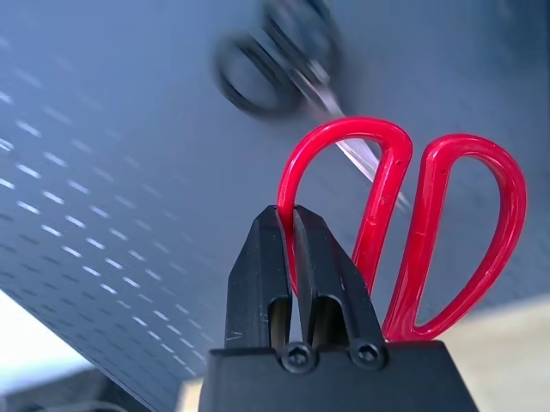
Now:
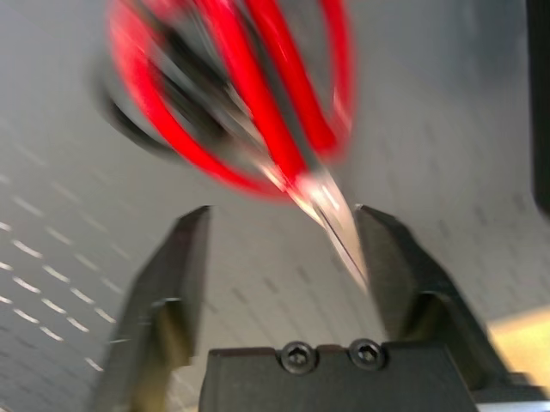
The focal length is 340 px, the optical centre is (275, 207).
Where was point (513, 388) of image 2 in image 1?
on the gripper
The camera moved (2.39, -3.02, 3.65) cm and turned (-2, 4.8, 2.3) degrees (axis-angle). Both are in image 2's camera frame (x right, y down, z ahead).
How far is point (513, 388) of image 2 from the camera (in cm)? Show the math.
Same point in image 1: it moves with the camera, so can't triangulate
Estimated depth ≈ 6.9 cm
